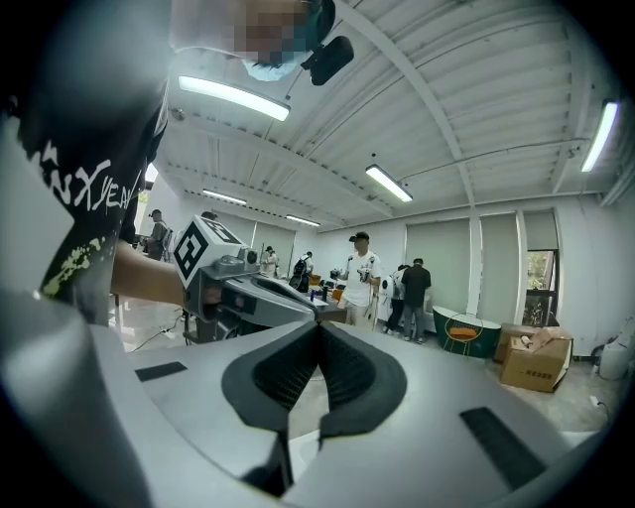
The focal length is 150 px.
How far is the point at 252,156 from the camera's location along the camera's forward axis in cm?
236.2

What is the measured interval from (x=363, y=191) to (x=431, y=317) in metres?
3.169

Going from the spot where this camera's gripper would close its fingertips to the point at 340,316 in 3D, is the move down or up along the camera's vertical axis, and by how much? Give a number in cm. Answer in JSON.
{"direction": "down", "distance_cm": 66.6}

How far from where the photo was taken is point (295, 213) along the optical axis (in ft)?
15.428

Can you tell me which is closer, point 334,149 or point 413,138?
point 413,138

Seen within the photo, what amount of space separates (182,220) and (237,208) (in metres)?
2.036

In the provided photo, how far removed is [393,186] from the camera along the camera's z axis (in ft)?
7.069

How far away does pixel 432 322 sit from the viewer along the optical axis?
2.618 meters

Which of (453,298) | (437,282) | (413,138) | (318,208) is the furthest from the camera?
(318,208)

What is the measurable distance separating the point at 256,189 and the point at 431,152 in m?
3.906

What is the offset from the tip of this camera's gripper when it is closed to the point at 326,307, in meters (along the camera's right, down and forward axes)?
(0.092, 0.570, 1.499)

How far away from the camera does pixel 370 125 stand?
1491 millimetres

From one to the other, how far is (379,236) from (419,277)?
2145 mm

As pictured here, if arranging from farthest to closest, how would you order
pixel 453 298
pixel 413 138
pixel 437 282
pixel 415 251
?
pixel 415 251 → pixel 437 282 → pixel 453 298 → pixel 413 138

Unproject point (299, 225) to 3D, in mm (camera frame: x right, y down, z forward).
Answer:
(-705, -896, 5152)

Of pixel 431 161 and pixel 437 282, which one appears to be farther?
pixel 437 282

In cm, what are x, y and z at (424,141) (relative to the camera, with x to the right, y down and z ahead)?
(140.8, -147.8, 148.8)

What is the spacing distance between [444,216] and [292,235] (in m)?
4.636

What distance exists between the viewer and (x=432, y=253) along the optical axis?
309.5 cm

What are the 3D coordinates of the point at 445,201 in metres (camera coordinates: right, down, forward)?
(2.806, -1.095, 2.636)

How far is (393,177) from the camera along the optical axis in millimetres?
2446

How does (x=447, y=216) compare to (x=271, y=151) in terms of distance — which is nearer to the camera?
(x=271, y=151)

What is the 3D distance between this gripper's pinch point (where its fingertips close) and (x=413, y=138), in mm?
2439

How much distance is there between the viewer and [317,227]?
535.7cm

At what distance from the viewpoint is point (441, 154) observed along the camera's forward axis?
1592 mm

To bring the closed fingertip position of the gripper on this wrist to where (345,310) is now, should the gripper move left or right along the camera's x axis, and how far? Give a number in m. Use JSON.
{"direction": "right", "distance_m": 0.306}

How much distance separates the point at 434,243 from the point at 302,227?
4026mm
